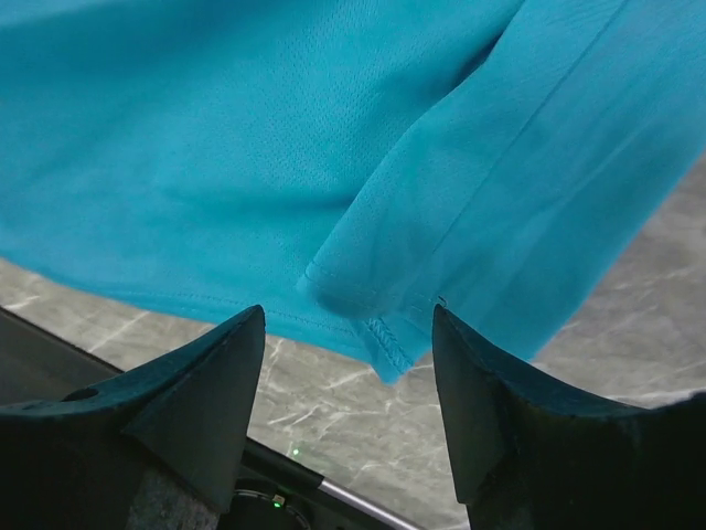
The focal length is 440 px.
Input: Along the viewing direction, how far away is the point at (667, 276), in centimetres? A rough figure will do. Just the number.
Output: 16
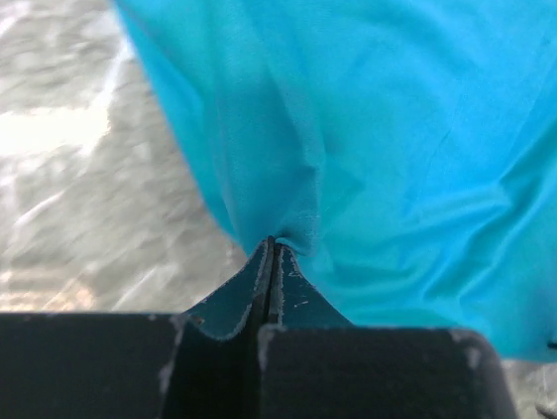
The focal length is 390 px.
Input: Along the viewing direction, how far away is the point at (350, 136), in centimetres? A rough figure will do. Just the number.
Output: 27
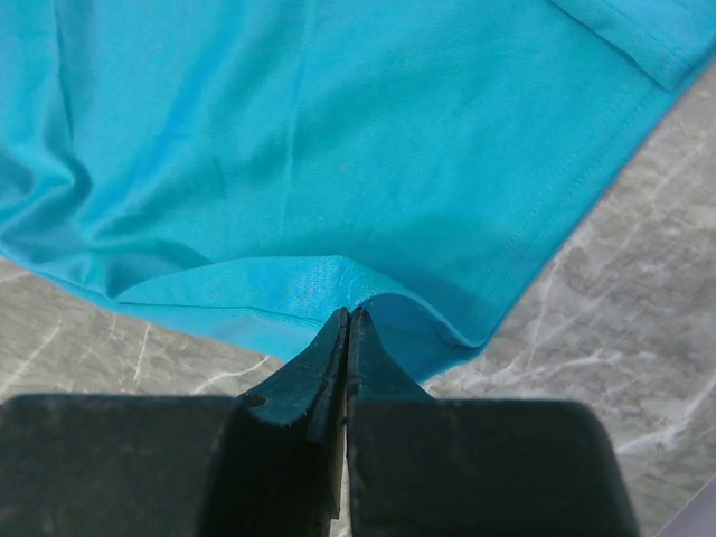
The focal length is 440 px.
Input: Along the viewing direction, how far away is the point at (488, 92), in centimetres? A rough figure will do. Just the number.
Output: 19
